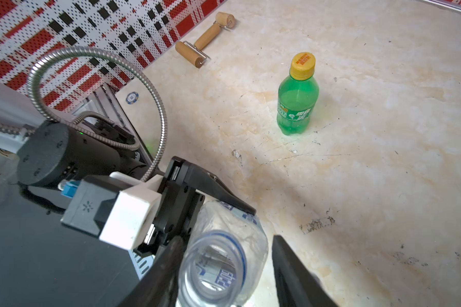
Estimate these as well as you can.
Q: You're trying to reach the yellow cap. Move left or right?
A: right
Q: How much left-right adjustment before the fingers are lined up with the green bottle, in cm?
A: 10.1 right
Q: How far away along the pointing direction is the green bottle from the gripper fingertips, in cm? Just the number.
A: 20.0
